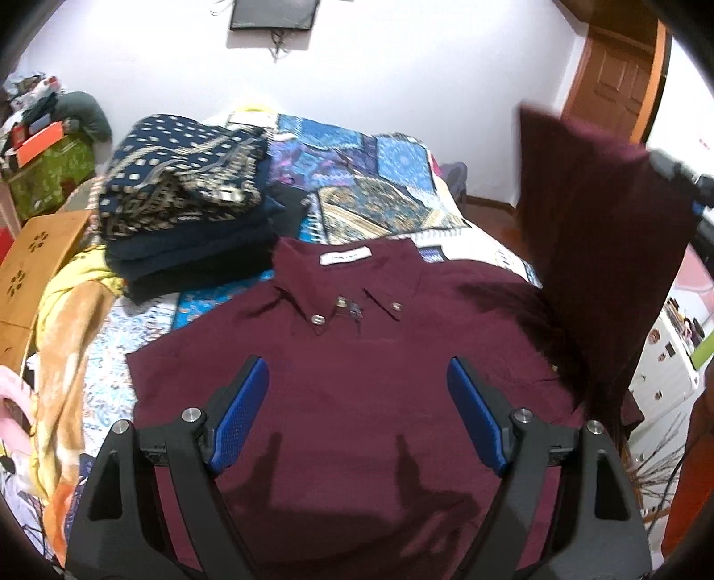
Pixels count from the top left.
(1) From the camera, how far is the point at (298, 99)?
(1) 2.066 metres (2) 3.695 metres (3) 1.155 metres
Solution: 3
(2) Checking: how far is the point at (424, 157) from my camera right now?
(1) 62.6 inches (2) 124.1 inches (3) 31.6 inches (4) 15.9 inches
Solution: 3
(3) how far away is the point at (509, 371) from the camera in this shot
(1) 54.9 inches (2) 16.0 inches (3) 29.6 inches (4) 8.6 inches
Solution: 4
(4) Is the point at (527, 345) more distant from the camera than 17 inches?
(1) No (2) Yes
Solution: 1
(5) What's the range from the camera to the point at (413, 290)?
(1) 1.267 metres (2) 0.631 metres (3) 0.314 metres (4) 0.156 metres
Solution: 3
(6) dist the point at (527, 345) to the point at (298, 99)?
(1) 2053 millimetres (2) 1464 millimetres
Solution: 2
